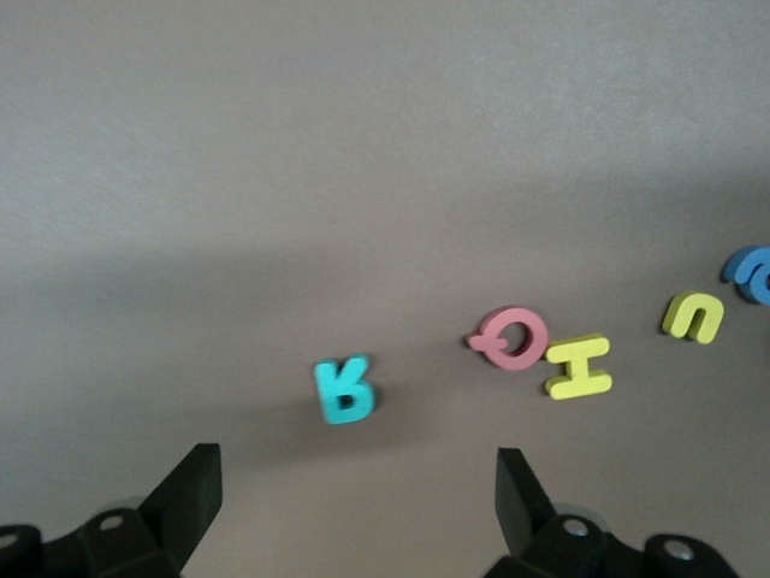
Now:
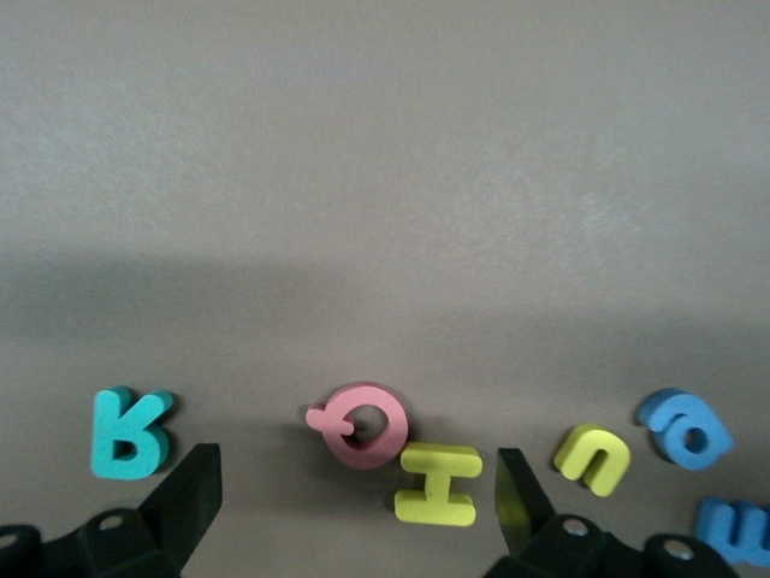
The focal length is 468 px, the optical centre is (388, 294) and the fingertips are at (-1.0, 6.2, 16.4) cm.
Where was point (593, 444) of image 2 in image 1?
[692, 306]
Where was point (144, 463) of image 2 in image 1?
[362, 407]
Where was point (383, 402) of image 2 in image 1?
[523, 317]
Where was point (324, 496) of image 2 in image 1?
[495, 397]
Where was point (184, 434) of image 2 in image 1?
[383, 380]
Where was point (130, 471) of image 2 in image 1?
[353, 415]
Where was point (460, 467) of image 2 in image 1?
[592, 350]
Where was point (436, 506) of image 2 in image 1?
[580, 382]
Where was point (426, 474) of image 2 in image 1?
[567, 361]
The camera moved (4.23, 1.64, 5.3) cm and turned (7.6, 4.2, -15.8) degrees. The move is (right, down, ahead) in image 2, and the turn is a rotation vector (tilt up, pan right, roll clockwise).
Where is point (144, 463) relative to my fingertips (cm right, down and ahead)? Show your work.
Same point in image 1: (362, 407)
Lens distortion: small
Without the rotation = (362, 407) rotated by (-7.6, -4.2, 15.8) degrees = (286, 459)
Parallax in x = 286 - 144 = 142 px
Pixels from centre = 286 - 388 = -102 px
Depth = (focal length * move right - pixels from centre * move ahead) / parallax = (468 * 4.23 - (-102) * 5.3) / 142 = (1979.64 - (-540.6)) / 142 = 2520.24 / 142 = 17.7 cm
Right of the camera = (x - centre x) * depth / focal length = (144 - 388) * 17.7 / 468 = -9.2 cm
Down from the camera = (y - centre y) * depth / focal length = (463 - 294) * 17.7 / 468 = 6.4 cm
From the fingertips = (right, down, depth) - fingertips = (-9.2, 6.4, 17.7) - (-1.0, 6.2, 16.4) = (-8.2, 0.2, 1.3) cm
If I closed now, would that point be between the fingertips? no
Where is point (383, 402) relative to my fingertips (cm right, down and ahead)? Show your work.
Same point in image 1: (523, 317)
Lens distortion: small
Without the rotation = (523, 317) rotated by (-7.6, -4.2, 15.8) degrees = (469, 410)
Parallax in x = 469 - 383 = 86 px
Pixels from centre = 469 - 388 = 81 px
Depth = (focal length * move right - pixels from centre * move ahead) / parallax = (468 * 4.23 - 81 * 5.3) / 86 = (1979.64 - 429.3) / 86 = 1550.34 / 86 = 18.0 cm
Right of the camera = (x - centre x) * depth / focal length = (383 - 388) * 18.0 / 468 = -0.2 cm
Down from the camera = (y - centre y) * depth / focal length = (402 - 294) * 18.0 / 468 = 4.2 cm
From the fingertips = (right, down, depth) - fingertips = (-0.2, 4.2, 18.0) - (-1.0, 6.2, 16.4) = (0.8, -2.0, 1.6) cm
If I closed now, would that point be between the fingertips? no
